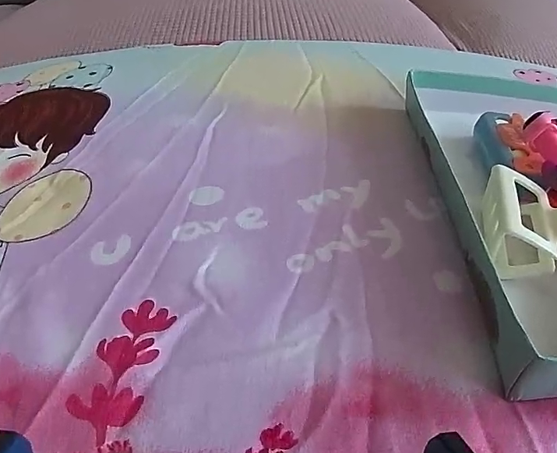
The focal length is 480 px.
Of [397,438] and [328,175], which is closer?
[397,438]

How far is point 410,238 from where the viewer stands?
0.234 m

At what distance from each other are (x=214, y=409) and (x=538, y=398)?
128 mm

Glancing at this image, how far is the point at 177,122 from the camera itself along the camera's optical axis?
1.042 ft

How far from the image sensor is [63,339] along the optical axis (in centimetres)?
18.6

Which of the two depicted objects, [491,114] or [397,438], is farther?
[491,114]

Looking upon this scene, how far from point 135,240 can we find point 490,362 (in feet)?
0.577

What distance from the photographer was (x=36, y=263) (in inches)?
8.75

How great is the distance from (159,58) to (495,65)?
0.318 meters

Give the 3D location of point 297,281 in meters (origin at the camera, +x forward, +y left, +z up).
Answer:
(0.213, -0.008, -0.024)

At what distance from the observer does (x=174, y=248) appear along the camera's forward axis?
22.9 centimetres

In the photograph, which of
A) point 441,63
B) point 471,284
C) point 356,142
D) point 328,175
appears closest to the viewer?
point 471,284

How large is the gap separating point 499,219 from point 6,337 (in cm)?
23.1

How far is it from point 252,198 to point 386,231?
0.238 feet

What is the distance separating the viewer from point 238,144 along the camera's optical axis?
0.297 m

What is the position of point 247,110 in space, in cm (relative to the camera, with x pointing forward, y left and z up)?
(32.8, 2.0, 8.2)

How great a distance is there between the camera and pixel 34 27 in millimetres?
596

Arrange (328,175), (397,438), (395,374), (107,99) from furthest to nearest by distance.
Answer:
(107,99)
(328,175)
(395,374)
(397,438)

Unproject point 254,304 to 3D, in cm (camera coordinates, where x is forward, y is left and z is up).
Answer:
(20.2, 1.0, -3.3)

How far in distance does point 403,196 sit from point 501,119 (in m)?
0.099

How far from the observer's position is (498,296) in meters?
0.173

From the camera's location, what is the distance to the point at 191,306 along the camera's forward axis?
0.202 meters

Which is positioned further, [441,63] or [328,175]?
[441,63]
